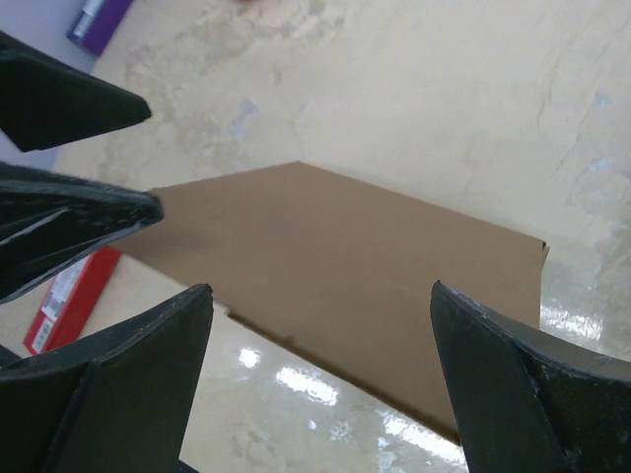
What is the direct line distance between pixel x=53, y=377 and pixel x=196, y=119? Measure in m. Just the number.
0.563
How much distance separates the camera from pixel x=273, y=419? Measure in m. Just the number.
0.434
From where the camera is, is pixel x=196, y=119 the more distant one compared to pixel x=111, y=373? Yes or no?
Yes.
Of the two, pixel x=296, y=457 and pixel x=421, y=391, which one is farther back?
pixel x=296, y=457
which is nearer, pixel x=39, y=289 or pixel x=53, y=377
pixel x=53, y=377
